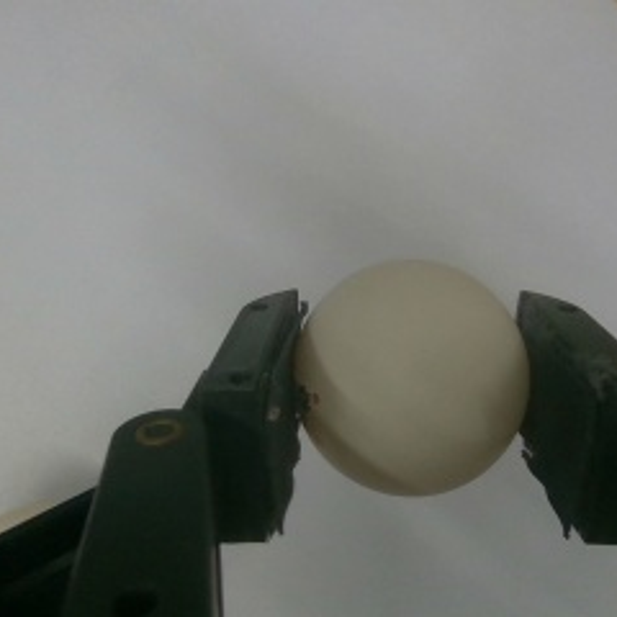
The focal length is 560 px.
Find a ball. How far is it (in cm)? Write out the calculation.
Position in the image: (410, 350)
Endpoints: (412, 260), (412, 494)
Size in pixels = 494 - 260 = 234 px
Real size ~ 3.8 cm
Distance from the camera = focal length * real size / size in pixels = 560 * 3.8 / 234 = 9.1 cm
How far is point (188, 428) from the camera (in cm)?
7.0
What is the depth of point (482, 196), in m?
0.22
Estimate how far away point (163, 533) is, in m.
0.05
